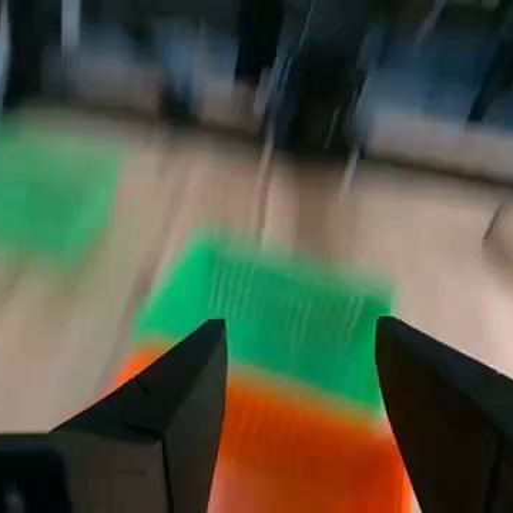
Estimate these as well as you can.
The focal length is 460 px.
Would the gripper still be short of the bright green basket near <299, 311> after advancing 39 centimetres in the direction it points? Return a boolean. false
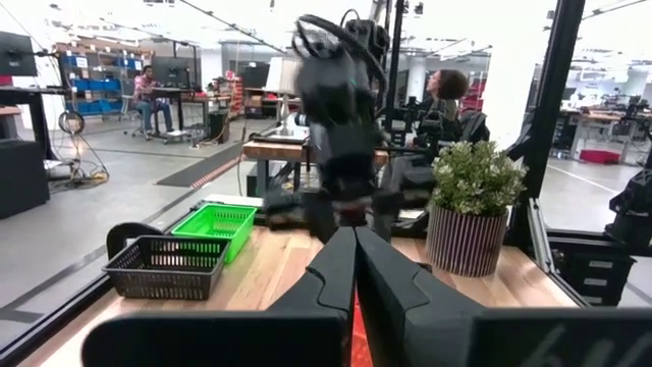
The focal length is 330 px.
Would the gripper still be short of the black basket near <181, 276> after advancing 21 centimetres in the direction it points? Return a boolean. true
